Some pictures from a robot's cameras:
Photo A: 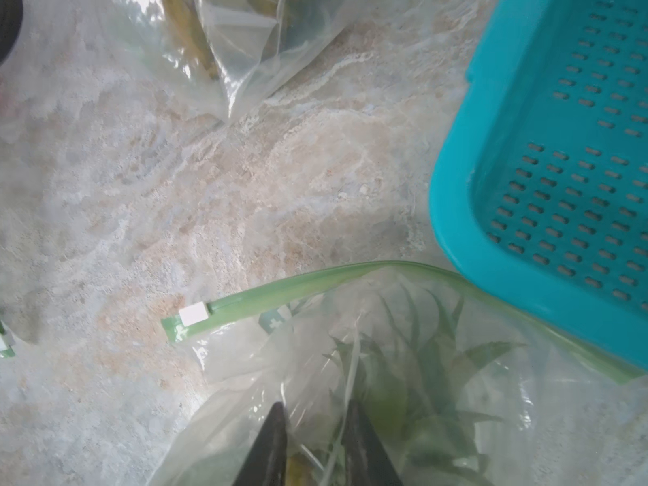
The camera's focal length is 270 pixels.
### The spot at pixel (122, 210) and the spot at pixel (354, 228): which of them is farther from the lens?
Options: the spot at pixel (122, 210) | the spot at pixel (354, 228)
the spot at pixel (122, 210)

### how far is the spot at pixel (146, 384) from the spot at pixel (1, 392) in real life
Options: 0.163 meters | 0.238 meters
0.163 meters

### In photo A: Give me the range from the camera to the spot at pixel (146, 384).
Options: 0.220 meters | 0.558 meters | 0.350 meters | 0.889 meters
0.220 meters

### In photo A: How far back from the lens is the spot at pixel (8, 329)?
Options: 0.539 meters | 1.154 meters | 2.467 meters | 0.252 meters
0.252 meters

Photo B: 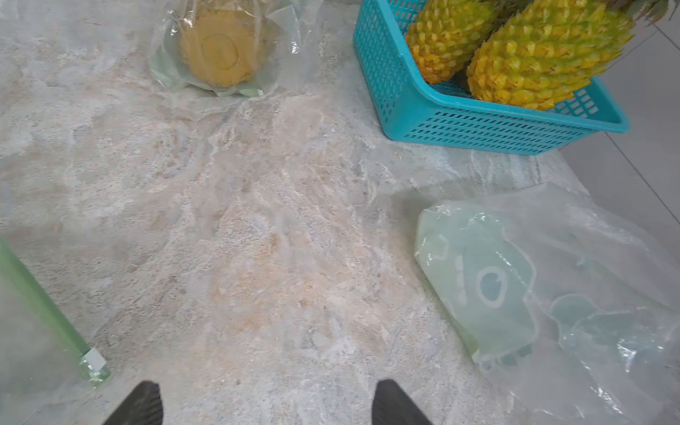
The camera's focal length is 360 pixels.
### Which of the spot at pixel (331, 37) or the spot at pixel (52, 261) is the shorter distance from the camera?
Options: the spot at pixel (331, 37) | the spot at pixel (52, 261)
the spot at pixel (52, 261)

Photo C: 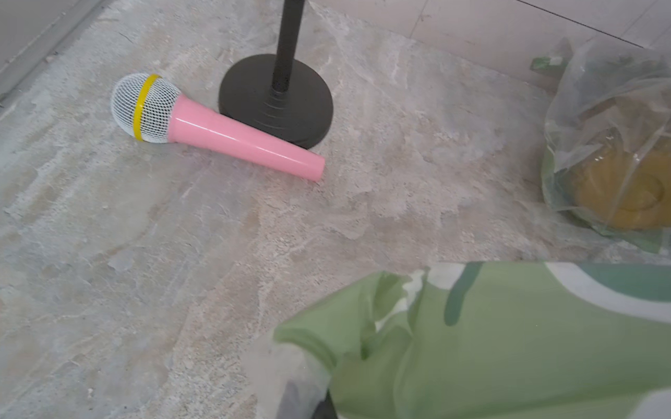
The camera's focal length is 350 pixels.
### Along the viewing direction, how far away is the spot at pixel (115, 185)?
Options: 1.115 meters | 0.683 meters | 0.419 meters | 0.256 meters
0.256 meters

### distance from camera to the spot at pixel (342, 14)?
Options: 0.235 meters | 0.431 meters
0.431 meters

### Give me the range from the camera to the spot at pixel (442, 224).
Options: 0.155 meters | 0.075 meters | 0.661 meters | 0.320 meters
0.320 meters

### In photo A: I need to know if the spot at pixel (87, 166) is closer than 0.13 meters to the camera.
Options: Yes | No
No

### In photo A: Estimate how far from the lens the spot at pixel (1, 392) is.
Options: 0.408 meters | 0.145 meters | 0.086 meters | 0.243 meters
0.243 meters

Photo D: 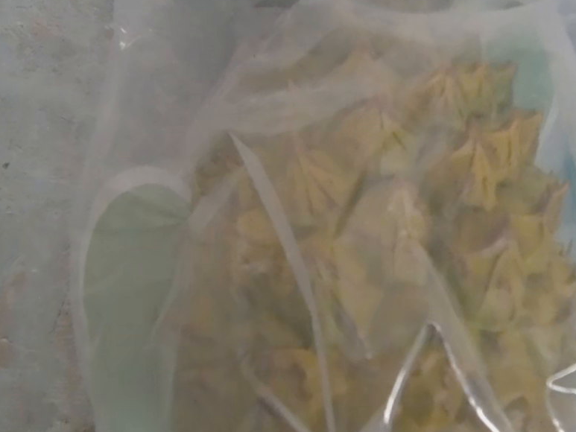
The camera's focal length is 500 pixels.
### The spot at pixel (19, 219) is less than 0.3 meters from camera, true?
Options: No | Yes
Yes

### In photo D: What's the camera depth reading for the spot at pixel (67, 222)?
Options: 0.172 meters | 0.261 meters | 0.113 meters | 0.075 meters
0.172 meters

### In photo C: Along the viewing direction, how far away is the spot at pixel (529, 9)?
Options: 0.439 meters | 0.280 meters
0.439 meters

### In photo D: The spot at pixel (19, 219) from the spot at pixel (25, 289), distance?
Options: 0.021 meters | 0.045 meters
0.021 meters

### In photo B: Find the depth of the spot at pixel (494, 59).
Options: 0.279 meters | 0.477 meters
0.477 meters

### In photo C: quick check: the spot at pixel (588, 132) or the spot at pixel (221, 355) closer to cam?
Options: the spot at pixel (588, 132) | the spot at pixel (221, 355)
the spot at pixel (221, 355)

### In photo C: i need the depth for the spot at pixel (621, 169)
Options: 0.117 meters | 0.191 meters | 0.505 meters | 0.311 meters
0.311 meters

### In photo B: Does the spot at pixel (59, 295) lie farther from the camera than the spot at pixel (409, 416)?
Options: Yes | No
Yes

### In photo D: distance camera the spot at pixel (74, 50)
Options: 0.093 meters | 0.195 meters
0.195 meters

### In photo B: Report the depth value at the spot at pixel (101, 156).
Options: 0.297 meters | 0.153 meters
0.297 meters

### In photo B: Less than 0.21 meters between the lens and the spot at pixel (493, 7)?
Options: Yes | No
No

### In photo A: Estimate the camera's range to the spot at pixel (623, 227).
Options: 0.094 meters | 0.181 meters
0.181 meters

